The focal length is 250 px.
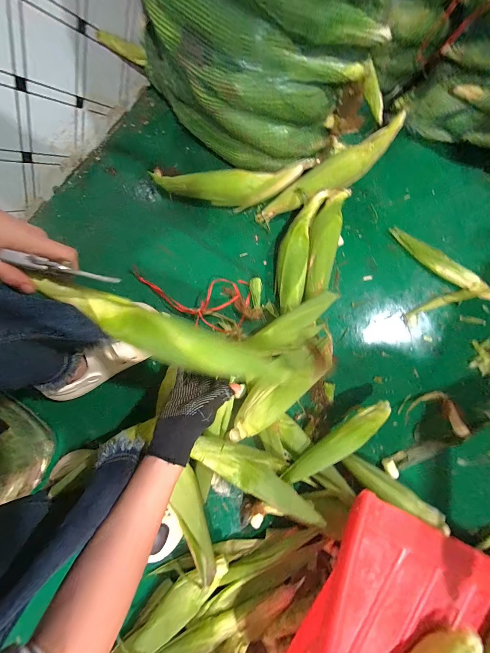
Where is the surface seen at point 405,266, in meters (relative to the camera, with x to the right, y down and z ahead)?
(0.378, -0.141, 0.595)

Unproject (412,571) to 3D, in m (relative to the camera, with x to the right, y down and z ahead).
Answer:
(0.280, 0.409, 0.423)

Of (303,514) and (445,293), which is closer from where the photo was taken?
(303,514)

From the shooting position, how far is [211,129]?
539 millimetres

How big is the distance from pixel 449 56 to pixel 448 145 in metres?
0.179

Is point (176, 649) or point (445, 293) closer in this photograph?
point (176, 649)

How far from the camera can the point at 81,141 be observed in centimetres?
58.8

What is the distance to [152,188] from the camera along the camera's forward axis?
59.9 centimetres

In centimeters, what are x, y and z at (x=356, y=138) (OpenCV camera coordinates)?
(27.8, -47.2, 63.4)

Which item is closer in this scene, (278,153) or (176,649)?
(176,649)

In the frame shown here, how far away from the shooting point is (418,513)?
441mm

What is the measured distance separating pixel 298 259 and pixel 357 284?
162 millimetres

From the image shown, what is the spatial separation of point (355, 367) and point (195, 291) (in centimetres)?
39.5

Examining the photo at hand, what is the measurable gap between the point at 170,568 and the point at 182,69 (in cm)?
90.6

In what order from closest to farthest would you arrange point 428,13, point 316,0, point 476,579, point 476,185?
point 316,0
point 476,579
point 428,13
point 476,185

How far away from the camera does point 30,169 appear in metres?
0.533

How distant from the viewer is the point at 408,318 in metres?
0.566

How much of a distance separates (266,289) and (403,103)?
59.8 centimetres

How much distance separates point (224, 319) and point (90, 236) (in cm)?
37.5

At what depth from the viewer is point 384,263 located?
1.950ft

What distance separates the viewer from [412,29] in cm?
55.2

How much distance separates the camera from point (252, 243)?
0.593m

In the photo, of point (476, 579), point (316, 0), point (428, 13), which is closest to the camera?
point (316, 0)
